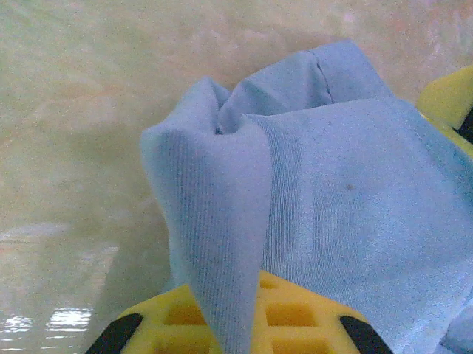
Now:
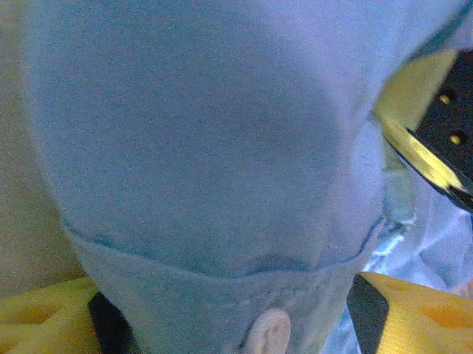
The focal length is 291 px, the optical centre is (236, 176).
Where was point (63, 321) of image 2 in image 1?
on the gripper
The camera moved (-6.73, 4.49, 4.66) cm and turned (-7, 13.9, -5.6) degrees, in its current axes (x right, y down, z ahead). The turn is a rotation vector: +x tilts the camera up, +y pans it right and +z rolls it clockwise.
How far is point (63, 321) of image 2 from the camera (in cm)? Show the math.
Match in image 1: it moves with the camera, so can't triangulate
Estimated depth ≈ 6.2 cm
